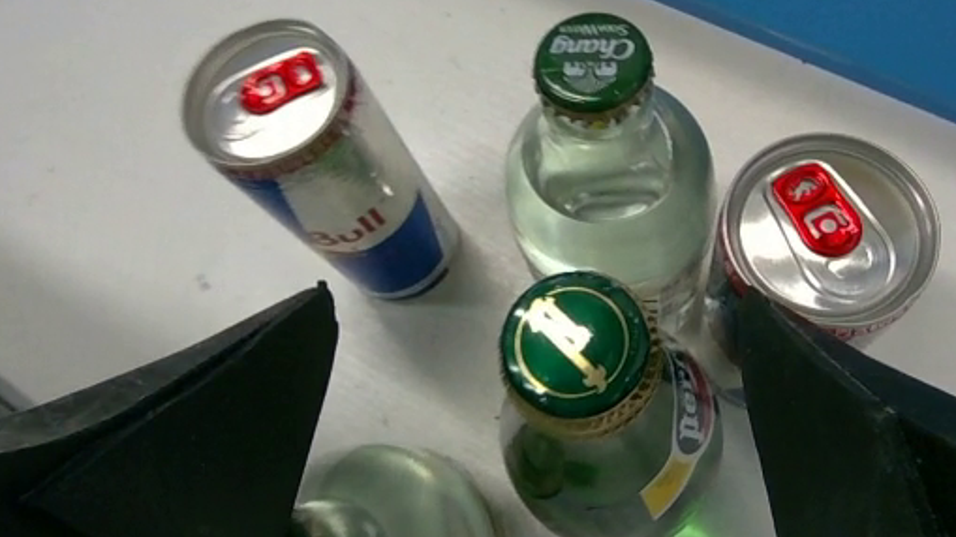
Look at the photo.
Q: Let's figure out how wide the green cap near 592,64 is. Round it.
A: 3 cm
Q: Let's figure out how wide the can near 278,109 is. Round it.
A: 5 cm
